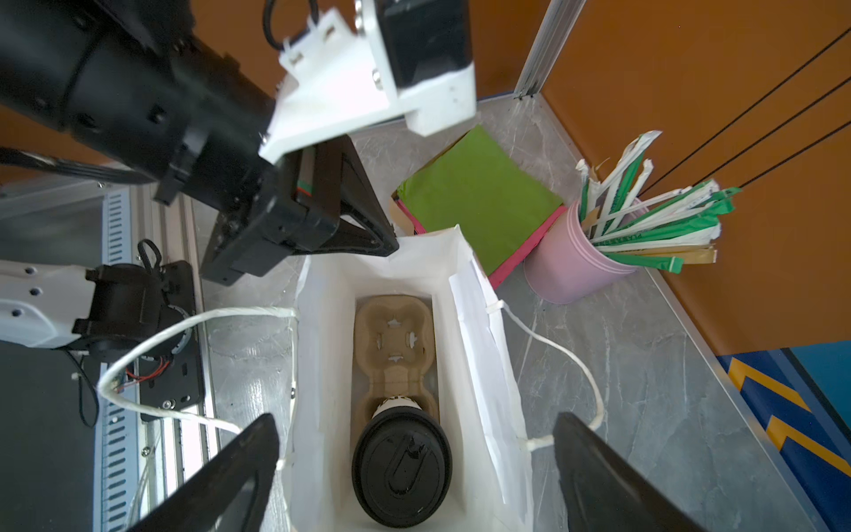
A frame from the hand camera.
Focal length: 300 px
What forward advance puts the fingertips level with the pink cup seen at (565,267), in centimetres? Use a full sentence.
Only counting the approach direction, the pink cup seen at (565,267) is forward of the fingertip plane by 29 centimetres.
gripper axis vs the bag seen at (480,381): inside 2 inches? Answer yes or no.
no
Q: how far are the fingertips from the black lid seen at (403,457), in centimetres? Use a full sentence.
From the end effector fingertips to the black lid seen at (403,457) it is 19 centimetres.
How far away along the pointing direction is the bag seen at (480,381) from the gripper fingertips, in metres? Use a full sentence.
The forward offset of the bag seen at (480,381) from the gripper's fingertips along the gripper's pointing direction is 0.10 metres.
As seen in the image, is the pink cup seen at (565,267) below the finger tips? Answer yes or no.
No.
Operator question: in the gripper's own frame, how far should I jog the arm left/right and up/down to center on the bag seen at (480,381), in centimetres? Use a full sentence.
The in-plane displacement from the gripper axis to the bag seen at (480,381) amounts to 5 centimetres right and 9 centimetres down.
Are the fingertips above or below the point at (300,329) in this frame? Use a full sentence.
The fingertips appear below the point at (300,329) in the frame.
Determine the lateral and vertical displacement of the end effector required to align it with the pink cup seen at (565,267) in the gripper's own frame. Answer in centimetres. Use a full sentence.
To center the pink cup seen at (565,267) on the tool axis, the gripper moves 21 centimetres right and 11 centimetres down.
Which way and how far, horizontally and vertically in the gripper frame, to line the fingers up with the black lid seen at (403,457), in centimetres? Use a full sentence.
The in-plane displacement from the gripper axis to the black lid seen at (403,457) amounts to 1 centimetre left and 17 centimetres down.
